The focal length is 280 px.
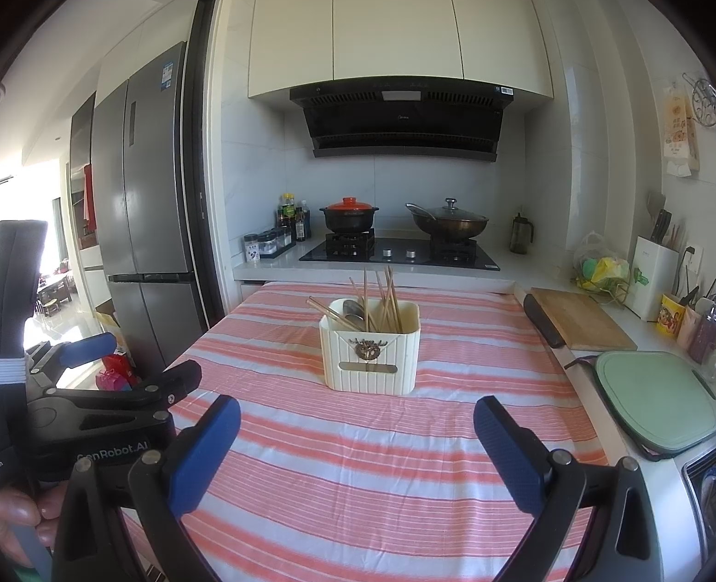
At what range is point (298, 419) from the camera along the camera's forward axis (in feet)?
1.36

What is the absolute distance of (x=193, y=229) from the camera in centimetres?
92.0

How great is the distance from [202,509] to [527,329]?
792mm

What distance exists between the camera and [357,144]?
4.032 feet

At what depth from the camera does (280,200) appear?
1.40 meters

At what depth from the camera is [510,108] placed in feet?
3.37

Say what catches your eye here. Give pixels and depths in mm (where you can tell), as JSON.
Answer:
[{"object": "green board", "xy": [655, 399]}, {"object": "spoon", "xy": [354, 311], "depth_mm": 542}, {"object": "chopsticks", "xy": [383, 298]}, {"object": "wok", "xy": [450, 222], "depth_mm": 994}, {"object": "red-lidded pot", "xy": [349, 215], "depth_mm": 1121}, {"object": "wooden cutting board", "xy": [581, 323], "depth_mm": 518}]

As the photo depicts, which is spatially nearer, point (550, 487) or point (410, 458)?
point (550, 487)

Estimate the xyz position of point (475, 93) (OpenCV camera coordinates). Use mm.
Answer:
(442, -762, 818)

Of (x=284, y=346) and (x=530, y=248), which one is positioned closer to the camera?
(x=284, y=346)

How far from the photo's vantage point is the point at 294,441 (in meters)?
0.37

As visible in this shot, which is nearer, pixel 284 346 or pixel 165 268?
pixel 284 346

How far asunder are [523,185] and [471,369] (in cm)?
117.0

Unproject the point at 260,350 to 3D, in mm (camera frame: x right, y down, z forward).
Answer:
(-218, 131, 596)

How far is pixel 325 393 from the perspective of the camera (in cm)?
47.3

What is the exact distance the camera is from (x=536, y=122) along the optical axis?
3.095 feet

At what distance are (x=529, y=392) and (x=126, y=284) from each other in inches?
68.89

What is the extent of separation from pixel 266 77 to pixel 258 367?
3.780 ft
